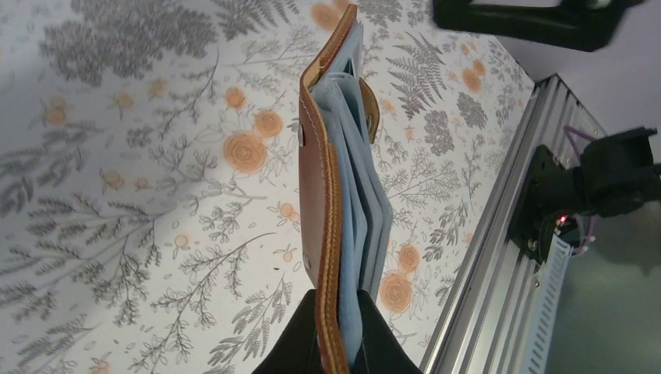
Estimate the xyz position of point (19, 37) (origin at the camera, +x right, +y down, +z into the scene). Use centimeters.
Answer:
(-23.6, -11.2, 25.3)

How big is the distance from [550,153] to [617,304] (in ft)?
0.834

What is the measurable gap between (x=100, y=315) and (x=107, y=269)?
31mm

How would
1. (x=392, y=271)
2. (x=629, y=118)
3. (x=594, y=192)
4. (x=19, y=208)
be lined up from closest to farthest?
(x=19, y=208) < (x=392, y=271) < (x=594, y=192) < (x=629, y=118)

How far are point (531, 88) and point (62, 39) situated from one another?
2.202 feet

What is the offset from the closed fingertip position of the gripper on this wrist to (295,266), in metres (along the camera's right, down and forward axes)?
(-0.034, 0.038, 0.207)

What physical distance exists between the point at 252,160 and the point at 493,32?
225mm

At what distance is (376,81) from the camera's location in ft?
1.378

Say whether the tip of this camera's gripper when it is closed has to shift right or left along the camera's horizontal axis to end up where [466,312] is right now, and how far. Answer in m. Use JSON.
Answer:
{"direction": "right", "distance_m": 0.150}

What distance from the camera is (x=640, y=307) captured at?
1.797ft

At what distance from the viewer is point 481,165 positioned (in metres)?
0.471

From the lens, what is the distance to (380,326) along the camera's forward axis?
0.069 m

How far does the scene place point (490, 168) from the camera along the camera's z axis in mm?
479

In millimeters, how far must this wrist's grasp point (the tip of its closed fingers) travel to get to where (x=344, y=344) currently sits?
30

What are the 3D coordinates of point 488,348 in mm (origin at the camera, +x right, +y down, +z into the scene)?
(176, 183, 376)

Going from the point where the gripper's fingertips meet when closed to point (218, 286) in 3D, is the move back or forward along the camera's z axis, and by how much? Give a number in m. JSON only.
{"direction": "forward", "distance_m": 0.172}

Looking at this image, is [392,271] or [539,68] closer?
[392,271]

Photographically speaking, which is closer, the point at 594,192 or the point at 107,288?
the point at 107,288

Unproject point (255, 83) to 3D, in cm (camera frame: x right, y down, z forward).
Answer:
(-7.7, -10.2, 33.7)

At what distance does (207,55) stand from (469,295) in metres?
0.381

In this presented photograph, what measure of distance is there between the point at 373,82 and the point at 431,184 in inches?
5.66

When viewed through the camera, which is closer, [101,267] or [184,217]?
[101,267]

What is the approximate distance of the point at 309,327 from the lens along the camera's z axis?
7.0 cm

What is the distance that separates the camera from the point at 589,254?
0.527m

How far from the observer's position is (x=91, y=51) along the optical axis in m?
0.274

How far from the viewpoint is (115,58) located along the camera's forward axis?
0.281 metres

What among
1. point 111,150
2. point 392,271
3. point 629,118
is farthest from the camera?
point 629,118
